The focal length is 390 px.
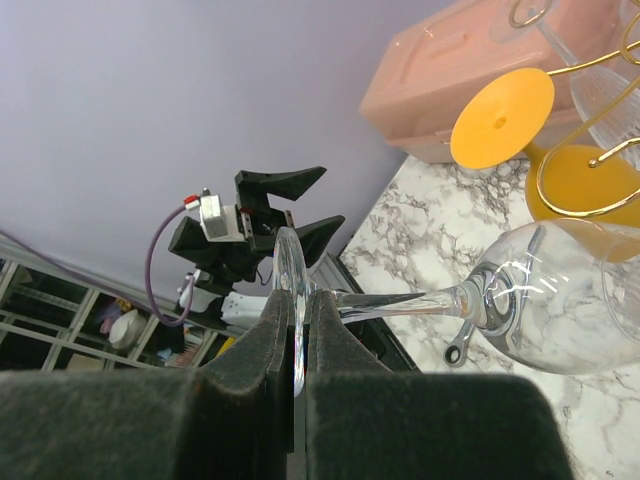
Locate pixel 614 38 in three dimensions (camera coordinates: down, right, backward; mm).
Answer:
(-252, 362, -482)

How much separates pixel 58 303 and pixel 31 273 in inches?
9.47

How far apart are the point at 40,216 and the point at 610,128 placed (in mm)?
969

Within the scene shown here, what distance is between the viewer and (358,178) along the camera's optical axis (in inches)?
39.53

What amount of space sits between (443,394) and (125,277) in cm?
100.9

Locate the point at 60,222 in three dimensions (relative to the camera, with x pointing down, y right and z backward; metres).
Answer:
(-0.042, -0.557, -0.826)

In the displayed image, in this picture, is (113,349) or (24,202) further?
(113,349)

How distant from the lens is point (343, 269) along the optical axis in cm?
98.3

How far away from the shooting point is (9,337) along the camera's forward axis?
2337 mm

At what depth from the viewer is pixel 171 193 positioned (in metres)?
0.88

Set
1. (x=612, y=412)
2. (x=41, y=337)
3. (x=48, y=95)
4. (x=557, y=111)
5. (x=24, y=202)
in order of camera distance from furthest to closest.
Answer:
1. (x=41, y=337)
2. (x=24, y=202)
3. (x=48, y=95)
4. (x=557, y=111)
5. (x=612, y=412)

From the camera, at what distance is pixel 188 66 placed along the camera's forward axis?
78.5cm

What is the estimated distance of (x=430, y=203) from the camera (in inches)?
32.37

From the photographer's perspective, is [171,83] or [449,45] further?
[171,83]

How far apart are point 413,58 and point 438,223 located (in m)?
0.31

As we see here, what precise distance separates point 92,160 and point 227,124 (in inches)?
11.21

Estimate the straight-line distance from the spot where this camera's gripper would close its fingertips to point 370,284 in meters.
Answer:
0.73

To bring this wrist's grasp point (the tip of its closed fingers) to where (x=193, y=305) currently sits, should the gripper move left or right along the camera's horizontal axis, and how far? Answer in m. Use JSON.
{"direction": "left", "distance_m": 0.230}

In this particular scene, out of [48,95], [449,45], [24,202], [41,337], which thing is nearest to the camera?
[449,45]

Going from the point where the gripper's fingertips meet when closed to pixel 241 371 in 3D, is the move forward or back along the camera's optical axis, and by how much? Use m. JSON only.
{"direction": "back", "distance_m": 0.078}

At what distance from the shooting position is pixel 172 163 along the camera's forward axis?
2.790 feet

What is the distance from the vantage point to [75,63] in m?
0.72

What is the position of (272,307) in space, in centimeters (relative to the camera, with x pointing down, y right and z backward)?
(1.9, -1.5, -11.5)

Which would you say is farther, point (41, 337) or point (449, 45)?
point (41, 337)

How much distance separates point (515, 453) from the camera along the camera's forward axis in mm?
29

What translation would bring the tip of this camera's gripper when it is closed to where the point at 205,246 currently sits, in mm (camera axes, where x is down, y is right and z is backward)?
(-13, -161, -409)

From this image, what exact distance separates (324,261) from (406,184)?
30.9 cm
